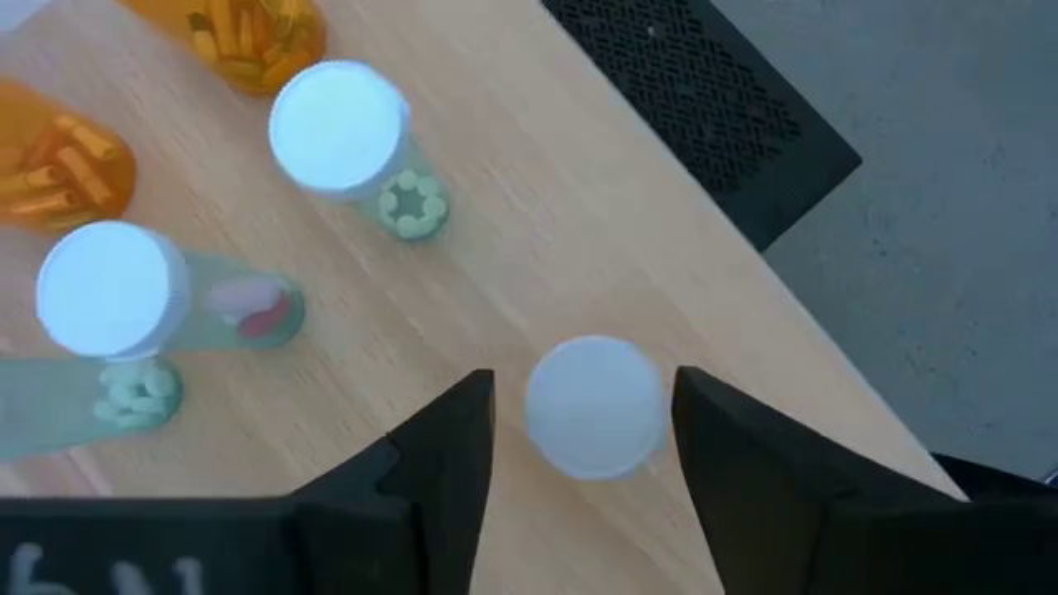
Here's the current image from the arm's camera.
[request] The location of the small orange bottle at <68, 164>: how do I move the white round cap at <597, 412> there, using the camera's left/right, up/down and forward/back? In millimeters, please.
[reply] 147mm left, 59mm up and 61mm forward
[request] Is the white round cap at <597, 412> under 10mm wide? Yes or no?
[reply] no
